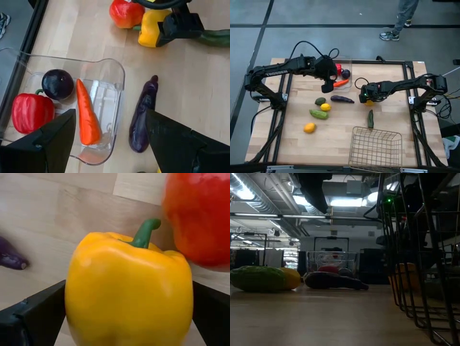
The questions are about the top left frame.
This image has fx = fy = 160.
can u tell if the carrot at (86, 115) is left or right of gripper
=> Pretty sure it's left.
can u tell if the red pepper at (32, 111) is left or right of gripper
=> Pretty sure it's left.
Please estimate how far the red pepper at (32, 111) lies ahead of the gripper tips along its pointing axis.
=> Close to 16.2 centimetres.
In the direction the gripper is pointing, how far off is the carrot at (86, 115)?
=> Estimated 17.9 centimetres.
